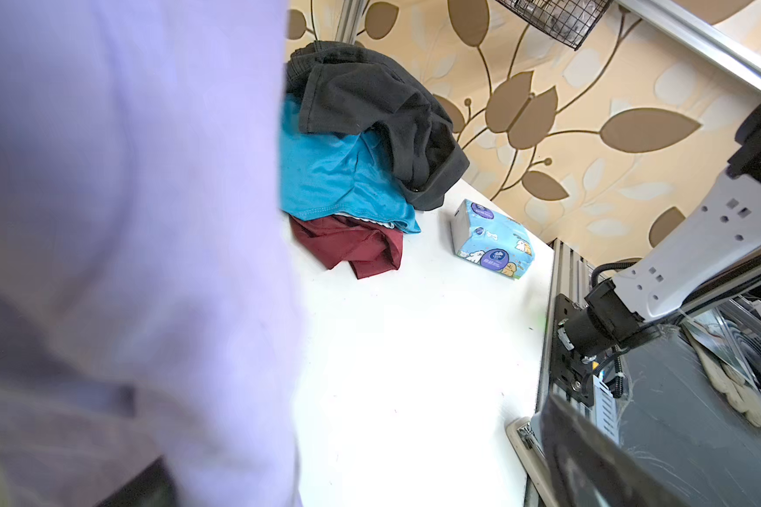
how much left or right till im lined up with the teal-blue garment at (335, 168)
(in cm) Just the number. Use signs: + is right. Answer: -8.8
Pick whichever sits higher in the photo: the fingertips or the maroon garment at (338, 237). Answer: the maroon garment at (338, 237)
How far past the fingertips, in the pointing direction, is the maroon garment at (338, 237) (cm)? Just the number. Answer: 31.0
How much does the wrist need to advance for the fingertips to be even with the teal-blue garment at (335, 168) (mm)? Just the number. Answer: 386
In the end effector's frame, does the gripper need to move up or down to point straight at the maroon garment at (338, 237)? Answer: down
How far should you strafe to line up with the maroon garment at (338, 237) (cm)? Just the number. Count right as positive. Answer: -7.8
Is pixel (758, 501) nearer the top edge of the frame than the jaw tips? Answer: no
